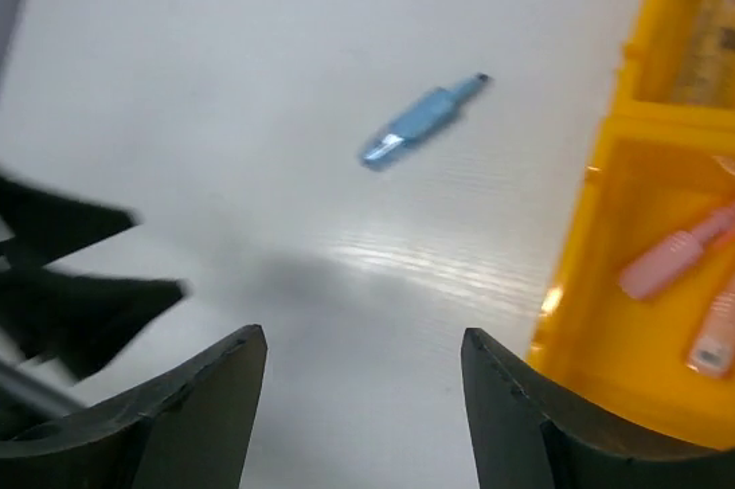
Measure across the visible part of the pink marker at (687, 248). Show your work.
True size ~ 1.9 cm
Edge pixels: (676, 233), (697, 260)
Size in the image = sqrt((697 - 676)**2 + (260 - 233)**2) = 34 px
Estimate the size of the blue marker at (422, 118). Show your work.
True size ~ 11.2 cm
Edge pixels: (363, 160), (485, 75)
Size in the image = sqrt((485 - 363)**2 + (160 - 75)**2) = 149 px
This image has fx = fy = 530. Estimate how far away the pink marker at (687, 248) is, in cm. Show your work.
Distance from the camera = focal length * true size / size in the image = 530 * 1.9 / 34 = 29.6 cm
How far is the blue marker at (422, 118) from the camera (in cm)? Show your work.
Distance from the camera = focal length * true size / size in the image = 530 * 11.2 / 149 = 39.8 cm
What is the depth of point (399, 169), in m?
0.415
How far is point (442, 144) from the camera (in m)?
0.402
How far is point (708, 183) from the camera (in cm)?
29.8
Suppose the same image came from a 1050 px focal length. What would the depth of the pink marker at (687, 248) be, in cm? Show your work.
Distance from the camera = focal length * true size / size in the image = 1050 * 1.9 / 34 = 58.7 cm
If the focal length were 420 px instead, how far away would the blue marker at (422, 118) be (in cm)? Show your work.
Distance from the camera = focal length * true size / size in the image = 420 * 11.2 / 149 = 31.6 cm
